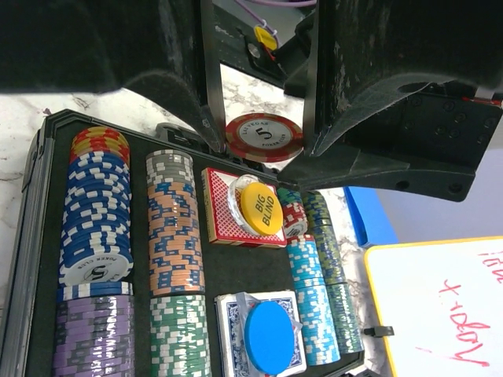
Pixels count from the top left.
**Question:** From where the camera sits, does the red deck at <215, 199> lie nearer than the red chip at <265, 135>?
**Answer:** no

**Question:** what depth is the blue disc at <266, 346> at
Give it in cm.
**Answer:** about 21.7 cm

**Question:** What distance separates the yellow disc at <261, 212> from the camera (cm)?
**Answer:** about 27.1 cm

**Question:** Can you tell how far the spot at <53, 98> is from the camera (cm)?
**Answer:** about 25.6 cm

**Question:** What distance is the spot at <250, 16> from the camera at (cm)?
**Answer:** about 61.0 cm

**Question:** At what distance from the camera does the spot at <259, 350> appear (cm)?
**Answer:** about 21.1 cm

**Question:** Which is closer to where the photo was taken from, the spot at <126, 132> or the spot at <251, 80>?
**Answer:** the spot at <126, 132>

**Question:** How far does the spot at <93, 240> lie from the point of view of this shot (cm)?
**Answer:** about 17.2 cm

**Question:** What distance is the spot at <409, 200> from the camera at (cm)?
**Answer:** about 71.7 cm

